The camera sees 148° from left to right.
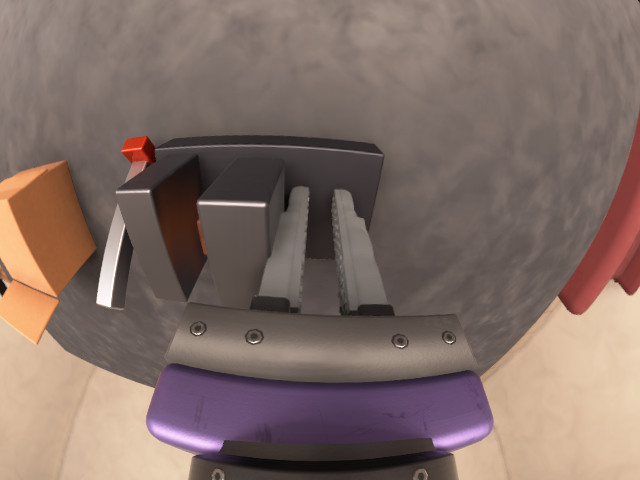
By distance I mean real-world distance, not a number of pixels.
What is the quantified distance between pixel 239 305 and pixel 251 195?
57 millimetres

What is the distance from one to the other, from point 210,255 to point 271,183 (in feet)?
0.128

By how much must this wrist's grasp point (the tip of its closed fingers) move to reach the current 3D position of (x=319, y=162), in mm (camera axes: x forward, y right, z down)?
(-15, -1, -21)

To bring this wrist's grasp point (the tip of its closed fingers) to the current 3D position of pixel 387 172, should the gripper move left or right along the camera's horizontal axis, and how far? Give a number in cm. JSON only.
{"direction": "right", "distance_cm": 5.3}

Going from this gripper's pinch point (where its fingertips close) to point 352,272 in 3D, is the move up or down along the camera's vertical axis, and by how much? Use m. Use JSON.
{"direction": "down", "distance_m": 0.040}

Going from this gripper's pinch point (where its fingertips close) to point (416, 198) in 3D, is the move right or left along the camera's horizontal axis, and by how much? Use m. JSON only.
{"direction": "right", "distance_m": 0.082}

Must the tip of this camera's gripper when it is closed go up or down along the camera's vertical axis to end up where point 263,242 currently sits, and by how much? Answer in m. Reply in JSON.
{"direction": "down", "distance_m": 0.029}

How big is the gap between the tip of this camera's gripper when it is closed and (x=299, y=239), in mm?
63

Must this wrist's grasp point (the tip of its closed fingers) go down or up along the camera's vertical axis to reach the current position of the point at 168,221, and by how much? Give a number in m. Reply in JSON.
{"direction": "down", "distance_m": 0.018}

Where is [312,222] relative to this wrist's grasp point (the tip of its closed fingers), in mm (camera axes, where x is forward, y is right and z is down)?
(11, -6, 15)

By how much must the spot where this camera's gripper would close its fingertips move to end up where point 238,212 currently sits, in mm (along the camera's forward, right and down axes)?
(-81, -29, 18)

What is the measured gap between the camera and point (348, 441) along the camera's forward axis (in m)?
0.036

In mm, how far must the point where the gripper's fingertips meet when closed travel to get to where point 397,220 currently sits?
83

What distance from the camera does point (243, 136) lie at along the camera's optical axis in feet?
0.527

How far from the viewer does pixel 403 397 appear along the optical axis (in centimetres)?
4.4

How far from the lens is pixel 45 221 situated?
0.136 metres

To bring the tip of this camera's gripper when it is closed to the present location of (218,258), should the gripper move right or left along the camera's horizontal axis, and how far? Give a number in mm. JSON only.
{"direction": "left", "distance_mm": 43}

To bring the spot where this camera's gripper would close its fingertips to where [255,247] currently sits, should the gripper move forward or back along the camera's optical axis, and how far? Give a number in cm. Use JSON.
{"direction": "back", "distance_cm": 7.2}

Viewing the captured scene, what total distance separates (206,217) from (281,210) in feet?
0.163

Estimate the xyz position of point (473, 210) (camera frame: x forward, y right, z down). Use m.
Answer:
(0.205, 0.148, -0.028)
